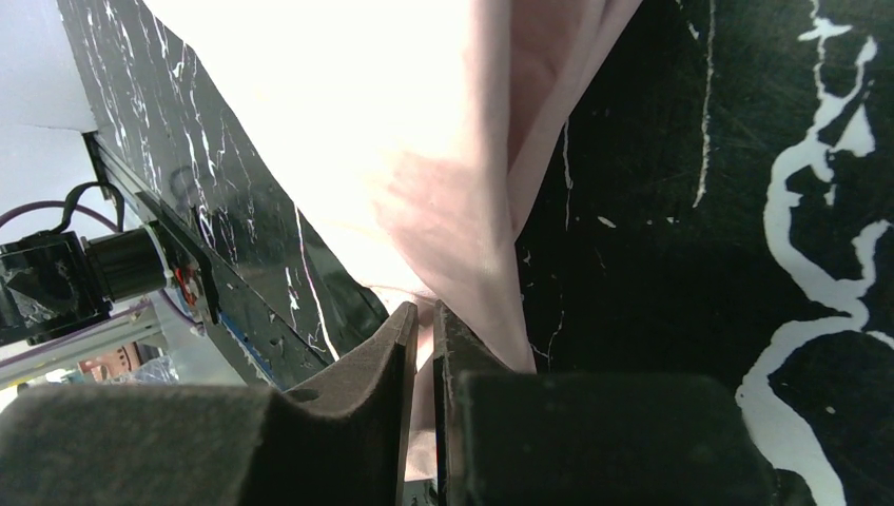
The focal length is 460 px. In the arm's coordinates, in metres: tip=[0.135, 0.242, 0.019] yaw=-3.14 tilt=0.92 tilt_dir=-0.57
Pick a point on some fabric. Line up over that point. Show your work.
Fabric: pixel (402, 99)
Where the gripper would land: (426, 310)
Error right in the image ≈ -0.004 m
Error up in the image ≈ 0.065 m
Image right, in the arm's axes = (cos(yaw), sin(yaw)) = (cos(-3.14), sin(-3.14)) = (-1.000, -0.002)
Image up, in the arm's axes = (-sin(yaw), cos(yaw)) = (0.002, -1.000)
Move = error right * image right + error up * image up = -0.004 * (-1.000, -0.002) + 0.065 * (0.002, -1.000) = (0.004, -0.065) m
Target = tip + move = (0.135, 0.242) + (0.004, -0.065) = (0.139, 0.177) m
Distance to move = sqrt(0.004^2 + (-0.065)^2) = 0.065 m
Lined up before the move (within 0.02 m)? 0.065 >= 0.02, so no
